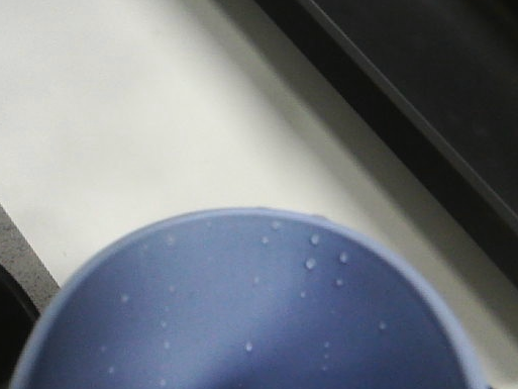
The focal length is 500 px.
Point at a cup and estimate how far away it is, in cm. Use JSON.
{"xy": [254, 356], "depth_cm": 11.9}
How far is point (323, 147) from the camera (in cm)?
35.3
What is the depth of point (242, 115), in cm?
37.2
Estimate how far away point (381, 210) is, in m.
0.345
